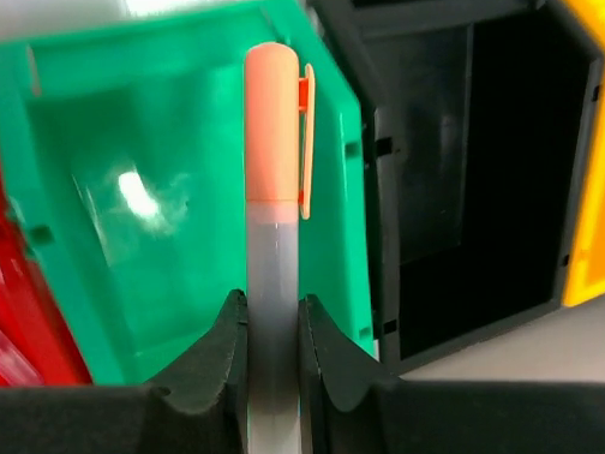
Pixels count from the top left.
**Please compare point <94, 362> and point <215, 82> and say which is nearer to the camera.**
point <94, 362>

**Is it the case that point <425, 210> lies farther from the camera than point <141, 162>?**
yes

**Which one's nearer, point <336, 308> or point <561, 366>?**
point <336, 308>

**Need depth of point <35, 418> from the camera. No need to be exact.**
3 centimeters

